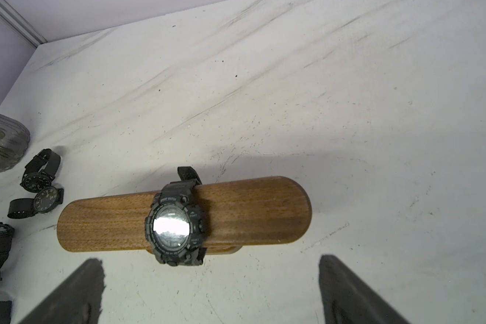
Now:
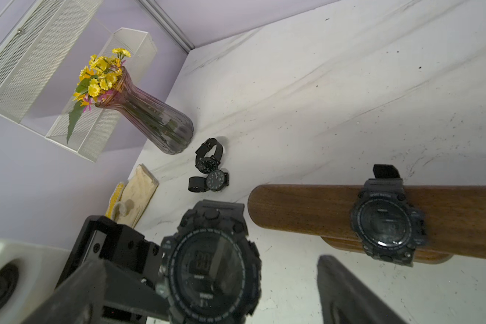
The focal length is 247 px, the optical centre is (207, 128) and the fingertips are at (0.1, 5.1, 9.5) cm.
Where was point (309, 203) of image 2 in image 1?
[117, 216]
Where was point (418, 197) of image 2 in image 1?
[204, 196]
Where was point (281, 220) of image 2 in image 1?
[89, 240]
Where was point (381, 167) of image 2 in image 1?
[183, 169]
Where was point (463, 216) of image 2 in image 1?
[232, 209]
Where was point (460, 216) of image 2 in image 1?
[230, 209]
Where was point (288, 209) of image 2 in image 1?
[96, 226]
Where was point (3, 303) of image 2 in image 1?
out of view
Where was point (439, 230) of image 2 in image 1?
[216, 225]
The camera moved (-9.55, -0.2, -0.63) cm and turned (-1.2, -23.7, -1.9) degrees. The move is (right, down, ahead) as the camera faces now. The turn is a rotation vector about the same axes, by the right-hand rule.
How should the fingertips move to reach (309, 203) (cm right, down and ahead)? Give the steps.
Match in image 1: (117, 216)
Lens distortion: small
Without the rotation = (117, 216) rotated by (1.2, 23.7, 1.9) degrees = (221, 204)
Parallax in x = 221 - 309 = -88 px
Pixels from centre = 221 - 207 = 14 px
Depth = (focal length * move right - pixels from centre * move ahead) / parallax = (247 * (-9.55) - 14 * (-0.63)) / (-88) = (-2358.85 - (-8.82)) / (-88) = -2350.03 / (-88) = 26.7 cm
Right of the camera ~ 11.0 cm
Down from the camera ~ 7.5 cm
Offset = (right, down, depth) - fingertips = (11.0, 7.5, 26.7) - (0.1, 5.1, 9.5) = (10.9, 2.4, 17.2) cm
Between the fingers? no
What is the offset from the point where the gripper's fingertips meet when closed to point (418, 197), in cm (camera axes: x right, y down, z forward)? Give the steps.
Match in image 1: (204, 196)
Lens distortion: small
Without the rotation = (204, 196) rotated by (1.2, 23.7, 1.9) degrees = (309, 198)
Parallax in x = 309 - 418 = -109 px
Pixels from centre = 309 - 207 = 102 px
Depth = (focal length * move right - pixels from centre * move ahead) / parallax = (247 * (-9.55) - 102 * (-0.63)) / (-109) = (-2358.85 - (-64.26)) / (-109) = -2294.59 / (-109) = 21.1 cm
Right of the camera ~ 18.1 cm
Down from the camera ~ 5.5 cm
Offset = (right, down, depth) - fingertips = (18.1, 5.5, 21.1) - (0.1, 5.1, 9.5) = (18.0, 0.4, 11.6) cm
Between the fingers? no
